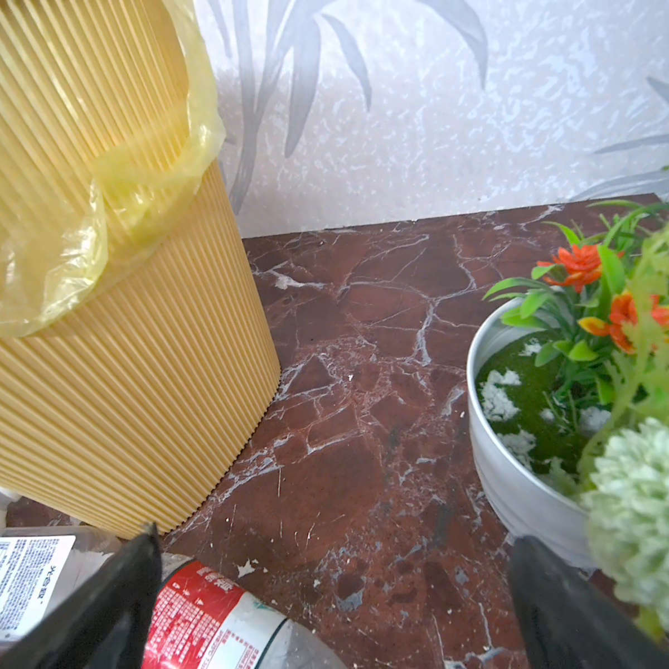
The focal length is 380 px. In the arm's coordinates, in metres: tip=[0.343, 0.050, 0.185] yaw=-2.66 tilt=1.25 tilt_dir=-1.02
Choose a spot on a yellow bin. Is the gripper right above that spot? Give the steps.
Yellow bin: at (18, 196)
Spot straight below the gripper: (385, 654)
Gap right in the image ≈ -0.101 m
Gap up in the image ≈ 0.100 m
Image right, in the arm's axes = (cos(yaw), sin(yaw)) = (cos(-2.66), sin(-2.66)) = (-0.886, -0.463)
Image up, in the arm's axes = (-sin(yaw), cos(yaw)) = (0.463, -0.886)
Move = gap right × image right + gap up × image up = -0.101 × (-0.886, -0.463) + 0.100 × (0.463, -0.886) = (0.136, -0.042) m
Goal = tip + move = (0.343, 0.050) + (0.136, -0.042) = (0.479, 0.008) m
Length of the move = √(0.136² + (-0.042)²) = 0.142 m
Lined up (within 0.02 m)? 0.142 ≥ 0.02, so no
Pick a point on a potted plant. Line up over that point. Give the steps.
Potted plant: at (557, 391)
Spot straight below the gripper: (385, 654)
Gap right in the image ≈ 0.108 m
Gap up in the image ≈ 0.089 m
Image right, in the arm's axes = (cos(yaw), sin(yaw)) = (cos(-2.66), sin(-2.66)) = (-0.886, -0.463)
Image up, in the arm's axes = (-sin(yaw), cos(yaw)) = (0.463, -0.886)
Move = gap right × image right + gap up × image up = 0.108 × (-0.886, -0.463) + 0.089 × (0.463, -0.886) = (-0.054, -0.129) m
Goal = tip + move = (0.343, 0.050) + (-0.054, -0.129) = (0.289, -0.079) m
Length of the move = √((-0.054)² + (-0.129)²) = 0.140 m
Lined up before the move (within 0.02 m)? 0.140 ≥ 0.02, so no
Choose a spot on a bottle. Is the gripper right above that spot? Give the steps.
Bottle: at (215, 628)
Spot straight below the gripper: (385, 654)
Gap right in the image ≈ -0.079 m
Gap up in the image ≈ 0.005 m
Image right, in the arm's axes = (cos(yaw), sin(yaw)) = (cos(-2.66), sin(-2.66)) = (-0.886, -0.463)
Image up, in the arm's axes = (-sin(yaw), cos(yaw)) = (0.463, -0.886)
Move = gap right × image right + gap up × image up = -0.079 × (-0.886, -0.463) + 0.005 × (0.463, -0.886) = (0.072, 0.032) m
Goal = tip + move = (0.343, 0.050) + (0.072, 0.032) = (0.415, 0.082) m
Length of the move = √(0.072² + 0.032²) = 0.079 m
Lined up (within 0.02 m)? 0.079 ≥ 0.02, so no
